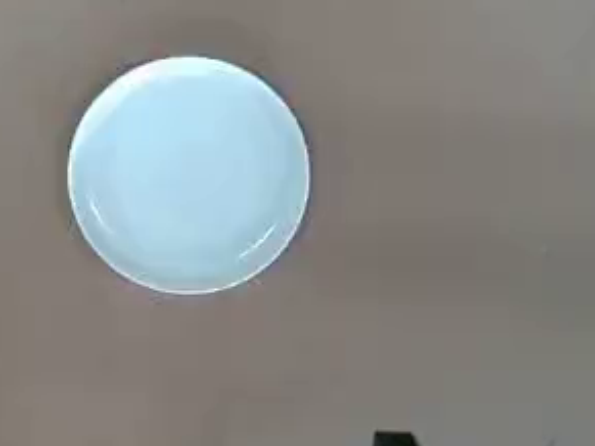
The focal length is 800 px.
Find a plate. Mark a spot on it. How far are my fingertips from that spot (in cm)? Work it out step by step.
Where the fingertips would meet: pixel (143, 442), depth ≈ 15.6 cm
Plate: pixel (187, 174), depth ≈ 62.0 cm
Forward = object depth - fingertip depth = 62.0 - 15.6 = 46.4 cm
Right of the fingertips ≈ 0.9 cm
Down from the fingertips ≈ -5.9 cm
Straight-line distance = √(forward² + right² + down²) = √(46.4² + 0.9² + (-5.9)²) = 46.8 cm
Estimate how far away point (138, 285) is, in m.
0.65
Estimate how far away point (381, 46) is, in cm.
60.9
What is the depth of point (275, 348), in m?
0.66
